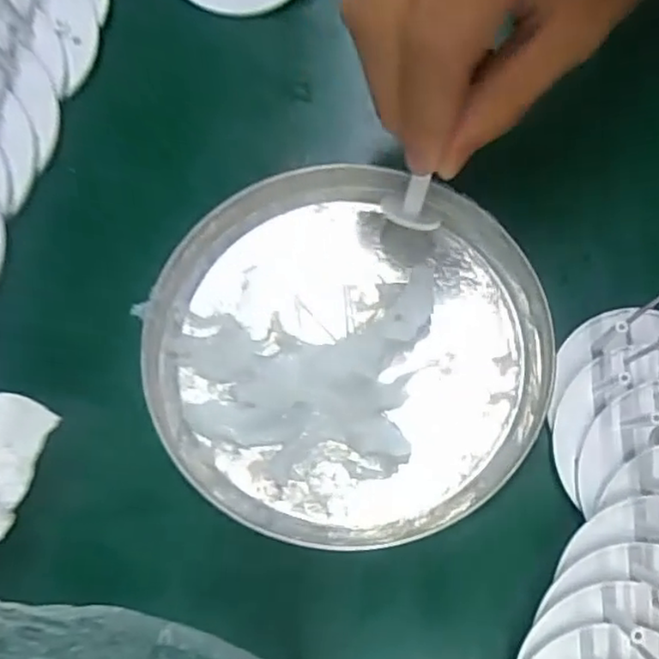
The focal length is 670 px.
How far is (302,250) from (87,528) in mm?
114

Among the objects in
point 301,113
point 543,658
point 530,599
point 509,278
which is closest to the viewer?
point 543,658

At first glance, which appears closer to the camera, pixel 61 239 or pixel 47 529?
pixel 47 529

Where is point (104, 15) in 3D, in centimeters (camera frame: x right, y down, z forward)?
(-7.9, -11.1, 27.7)

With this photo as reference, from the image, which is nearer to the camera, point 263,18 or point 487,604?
point 487,604

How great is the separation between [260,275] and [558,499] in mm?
125

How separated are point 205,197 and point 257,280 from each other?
3.8 centimetres

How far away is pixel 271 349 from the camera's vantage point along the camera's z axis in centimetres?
22.8

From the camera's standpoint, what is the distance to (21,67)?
0.260 metres

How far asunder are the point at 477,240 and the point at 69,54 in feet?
0.527

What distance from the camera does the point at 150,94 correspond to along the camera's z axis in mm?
272

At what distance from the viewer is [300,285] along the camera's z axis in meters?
0.238

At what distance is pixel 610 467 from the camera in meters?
0.196

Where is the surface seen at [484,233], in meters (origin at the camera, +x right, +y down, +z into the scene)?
(0.054, -0.032, 0.231)

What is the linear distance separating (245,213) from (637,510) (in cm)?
16.2

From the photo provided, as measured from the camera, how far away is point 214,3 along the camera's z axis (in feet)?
0.928

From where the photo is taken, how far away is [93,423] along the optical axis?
0.224 m

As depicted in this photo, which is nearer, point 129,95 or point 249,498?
point 249,498

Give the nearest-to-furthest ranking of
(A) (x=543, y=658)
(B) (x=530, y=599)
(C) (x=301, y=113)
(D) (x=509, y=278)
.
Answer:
(A) (x=543, y=658)
(B) (x=530, y=599)
(D) (x=509, y=278)
(C) (x=301, y=113)

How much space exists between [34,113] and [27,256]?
51 mm

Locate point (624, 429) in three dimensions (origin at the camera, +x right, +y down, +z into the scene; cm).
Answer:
(9.3, 3.2, 19.9)

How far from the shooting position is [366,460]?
0.211m

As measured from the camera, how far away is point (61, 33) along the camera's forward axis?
0.271 m
